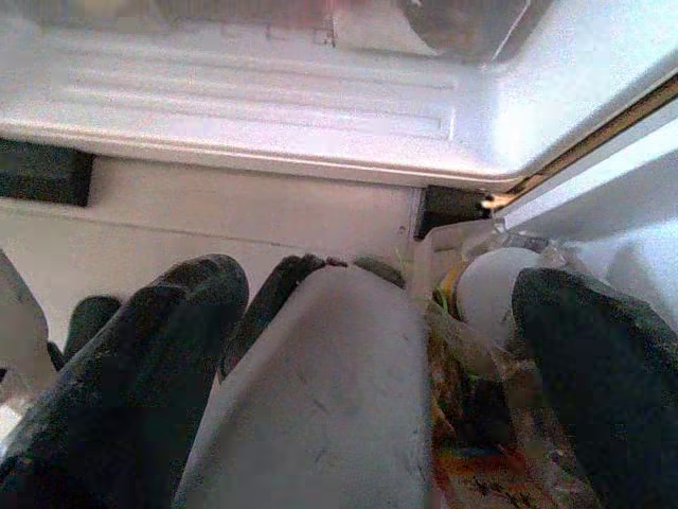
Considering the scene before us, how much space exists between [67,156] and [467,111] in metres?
0.461

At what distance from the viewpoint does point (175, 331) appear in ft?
0.224

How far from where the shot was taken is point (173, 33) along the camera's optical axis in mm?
438

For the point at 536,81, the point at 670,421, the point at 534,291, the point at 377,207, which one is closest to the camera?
the point at 670,421

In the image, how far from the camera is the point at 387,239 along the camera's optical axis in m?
0.529

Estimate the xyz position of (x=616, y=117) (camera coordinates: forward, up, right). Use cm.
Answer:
(27.8, 8.7, 18.1)

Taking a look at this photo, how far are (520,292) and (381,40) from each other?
1.280 ft

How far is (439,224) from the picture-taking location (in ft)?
1.591

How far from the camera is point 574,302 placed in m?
0.081

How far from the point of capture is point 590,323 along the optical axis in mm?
77

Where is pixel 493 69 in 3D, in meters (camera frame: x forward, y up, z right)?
(0.422, 0.179, 0.152)

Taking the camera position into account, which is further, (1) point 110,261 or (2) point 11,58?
(1) point 110,261

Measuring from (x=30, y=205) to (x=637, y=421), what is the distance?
66.5 cm

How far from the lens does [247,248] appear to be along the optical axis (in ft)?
1.762

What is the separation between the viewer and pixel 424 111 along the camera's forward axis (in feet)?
1.394

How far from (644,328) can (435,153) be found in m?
0.376

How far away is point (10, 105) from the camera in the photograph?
450 mm

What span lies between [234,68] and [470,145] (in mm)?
251

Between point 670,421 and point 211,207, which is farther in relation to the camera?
point 211,207

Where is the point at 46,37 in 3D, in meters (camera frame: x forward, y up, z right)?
(0.445, 0.222, -0.307)

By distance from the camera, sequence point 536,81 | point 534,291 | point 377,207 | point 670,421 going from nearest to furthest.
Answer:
point 670,421 < point 534,291 < point 536,81 < point 377,207

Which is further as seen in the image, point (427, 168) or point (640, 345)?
point (427, 168)

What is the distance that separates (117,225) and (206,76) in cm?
23.6
